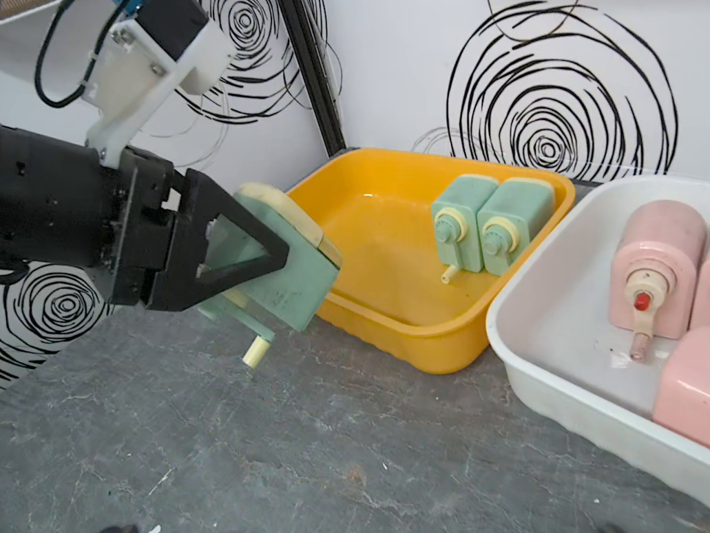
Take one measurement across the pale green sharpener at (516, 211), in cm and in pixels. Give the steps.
Physical size ≈ 8.8 cm
Edges: (482, 254), (541, 181)
Size in pixels = √((541 - 482)² + (254 - 181)²) = 94 px
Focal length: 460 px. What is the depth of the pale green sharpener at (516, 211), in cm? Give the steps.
Depth = focal length · physical size / size in pixels = 460 · 8.8 / 94 = 43.1 cm
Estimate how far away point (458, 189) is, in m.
0.484
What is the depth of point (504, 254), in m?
0.441
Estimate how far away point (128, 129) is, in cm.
23.7
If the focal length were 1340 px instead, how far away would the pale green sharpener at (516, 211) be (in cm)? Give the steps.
Depth = focal length · physical size / size in pixels = 1340 · 8.8 / 94 = 125.4 cm
